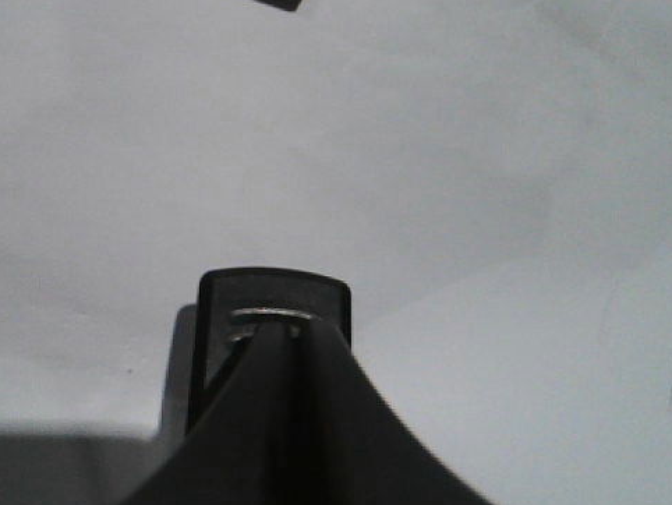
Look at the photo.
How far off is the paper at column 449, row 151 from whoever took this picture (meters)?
approx. 0.222 meters
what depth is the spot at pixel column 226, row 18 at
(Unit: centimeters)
approx. 21.6 centimeters
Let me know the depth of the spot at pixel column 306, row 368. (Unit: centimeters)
approx. 10.2 centimeters
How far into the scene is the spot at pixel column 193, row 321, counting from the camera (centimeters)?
approx. 18.7 centimeters
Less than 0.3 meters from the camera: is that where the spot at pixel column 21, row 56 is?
yes
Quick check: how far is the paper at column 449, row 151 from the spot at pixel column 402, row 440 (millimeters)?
approx. 151 millimeters
